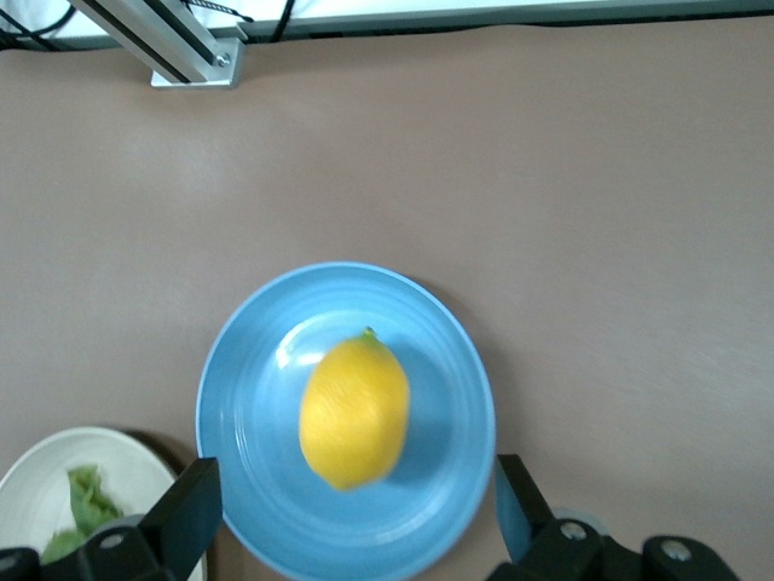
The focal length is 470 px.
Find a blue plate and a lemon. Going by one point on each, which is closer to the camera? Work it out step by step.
Blue plate: at (385, 529), depth ≈ 28.6 cm
Lemon: at (353, 423), depth ≈ 24.9 cm
Comparison: 24.9 < 28.6
Answer: lemon
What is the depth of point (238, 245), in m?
0.36
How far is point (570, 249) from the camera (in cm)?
29.3
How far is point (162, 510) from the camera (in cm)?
11.7
